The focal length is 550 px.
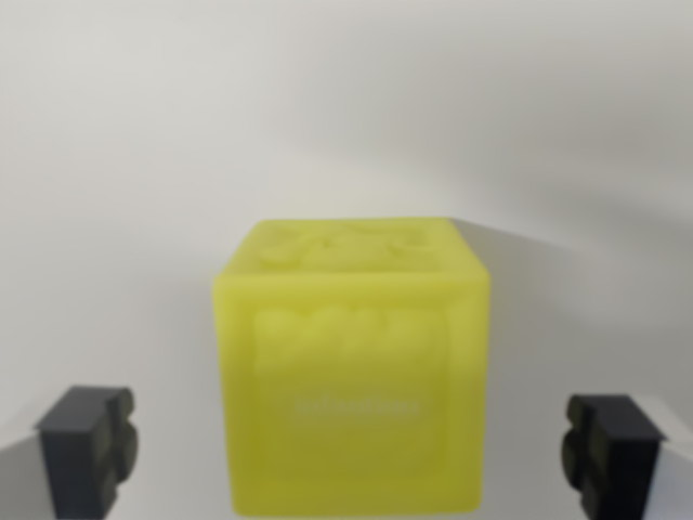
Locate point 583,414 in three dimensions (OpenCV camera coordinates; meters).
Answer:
(0.044, 0.030, 0.107)

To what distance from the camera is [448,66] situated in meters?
0.14

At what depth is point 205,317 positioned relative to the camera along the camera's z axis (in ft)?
0.53

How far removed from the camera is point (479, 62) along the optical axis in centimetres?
14.3

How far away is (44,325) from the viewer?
162 mm

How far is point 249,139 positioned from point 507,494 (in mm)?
137

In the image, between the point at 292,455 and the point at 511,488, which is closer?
the point at 292,455

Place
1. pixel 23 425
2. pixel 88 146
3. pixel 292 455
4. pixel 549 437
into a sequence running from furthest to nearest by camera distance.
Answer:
pixel 549 437
pixel 88 146
pixel 292 455
pixel 23 425

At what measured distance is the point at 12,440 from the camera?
8.8 centimetres

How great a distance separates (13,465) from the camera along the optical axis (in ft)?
0.29

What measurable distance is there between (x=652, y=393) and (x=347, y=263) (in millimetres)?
114

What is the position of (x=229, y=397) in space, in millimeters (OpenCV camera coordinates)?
(-25, 27, 110)

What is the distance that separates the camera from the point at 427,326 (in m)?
0.11

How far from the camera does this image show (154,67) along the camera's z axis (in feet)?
0.47

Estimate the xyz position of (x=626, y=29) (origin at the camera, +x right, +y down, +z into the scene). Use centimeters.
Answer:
(6.9, -5.9, 14.1)

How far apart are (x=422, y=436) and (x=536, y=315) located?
0.213 feet

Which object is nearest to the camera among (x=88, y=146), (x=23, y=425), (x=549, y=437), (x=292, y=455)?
(x=23, y=425)

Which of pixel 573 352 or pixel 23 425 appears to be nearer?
pixel 23 425

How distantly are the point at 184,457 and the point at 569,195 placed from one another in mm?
141

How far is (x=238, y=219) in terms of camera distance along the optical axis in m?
0.15

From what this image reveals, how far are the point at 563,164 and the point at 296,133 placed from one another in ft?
0.24

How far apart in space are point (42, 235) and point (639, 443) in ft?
0.51

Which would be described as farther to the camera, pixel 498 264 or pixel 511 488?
pixel 511 488
